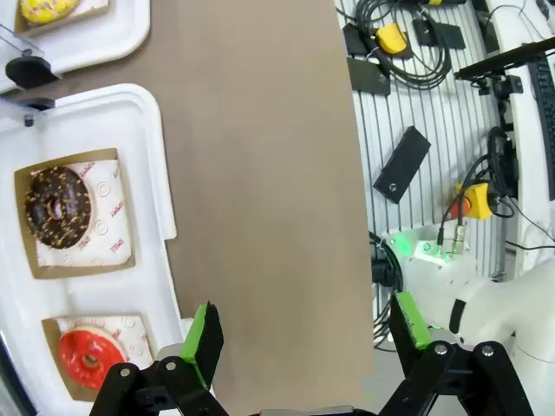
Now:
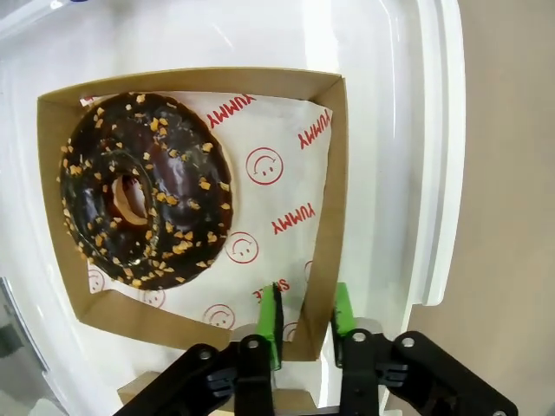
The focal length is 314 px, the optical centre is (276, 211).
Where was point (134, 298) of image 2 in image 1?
[55, 261]
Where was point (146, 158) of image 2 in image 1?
[59, 188]
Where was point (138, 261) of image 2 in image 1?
[59, 232]
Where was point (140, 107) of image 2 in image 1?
[55, 171]
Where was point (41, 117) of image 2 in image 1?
[17, 174]
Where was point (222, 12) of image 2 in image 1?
[84, 129]
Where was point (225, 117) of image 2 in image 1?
[86, 172]
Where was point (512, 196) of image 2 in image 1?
[220, 184]
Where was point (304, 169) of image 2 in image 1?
[117, 187]
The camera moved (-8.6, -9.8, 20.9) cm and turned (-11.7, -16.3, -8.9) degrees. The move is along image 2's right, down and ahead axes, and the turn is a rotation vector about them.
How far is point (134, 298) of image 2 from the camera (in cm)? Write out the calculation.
In image 1: (55, 261)
Lens distortion: too large to triangulate
Estimated depth ≈ 17.2 cm
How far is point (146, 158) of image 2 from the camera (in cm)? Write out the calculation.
In image 1: (59, 188)
Lens distortion: too large to triangulate
Estimated depth ≈ 11.8 cm
